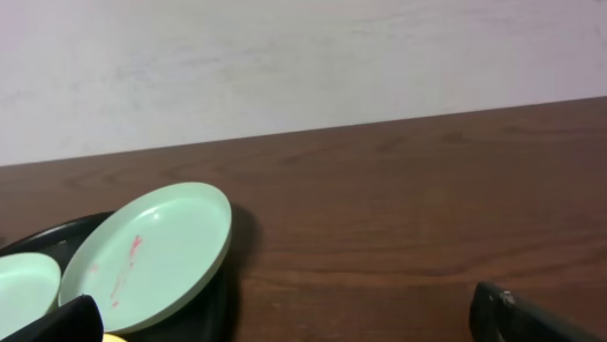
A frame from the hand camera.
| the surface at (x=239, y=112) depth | 621 mm |
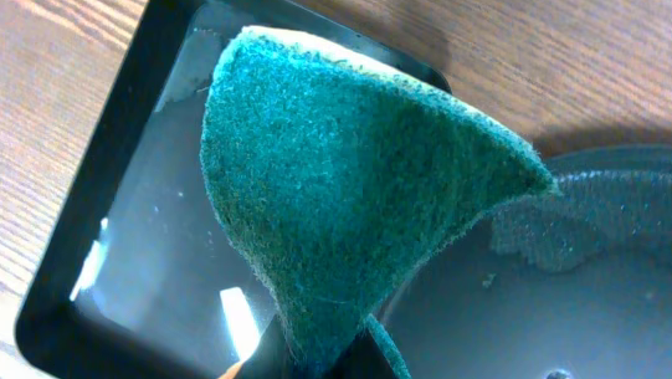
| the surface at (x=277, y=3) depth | 251 mm |
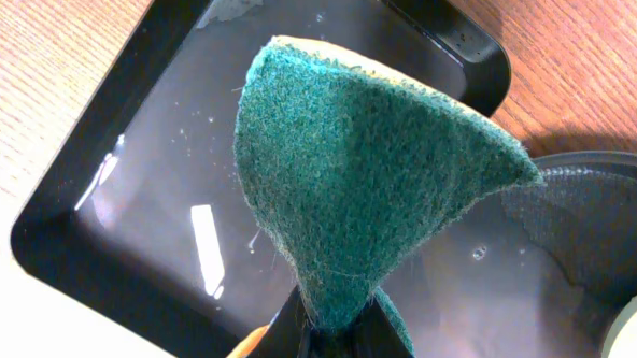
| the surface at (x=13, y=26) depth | 226 mm |
